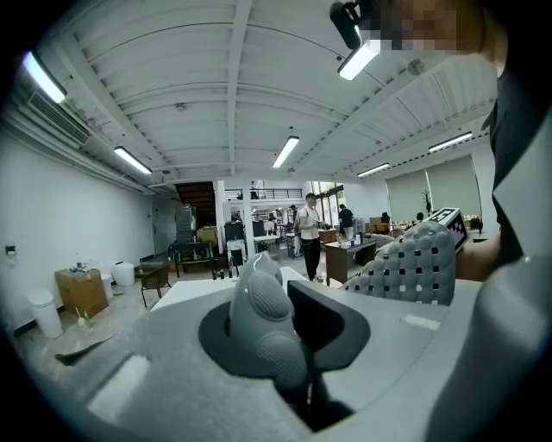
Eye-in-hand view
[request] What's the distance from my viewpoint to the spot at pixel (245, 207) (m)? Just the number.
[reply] 3.70
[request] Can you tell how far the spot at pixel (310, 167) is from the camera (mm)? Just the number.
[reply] 3910
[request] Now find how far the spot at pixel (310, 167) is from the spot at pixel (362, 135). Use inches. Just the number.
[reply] 74
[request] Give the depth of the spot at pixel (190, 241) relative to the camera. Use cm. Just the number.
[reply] 337
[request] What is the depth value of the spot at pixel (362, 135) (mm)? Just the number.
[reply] 2183
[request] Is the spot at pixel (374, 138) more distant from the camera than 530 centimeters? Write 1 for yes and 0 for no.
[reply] 0
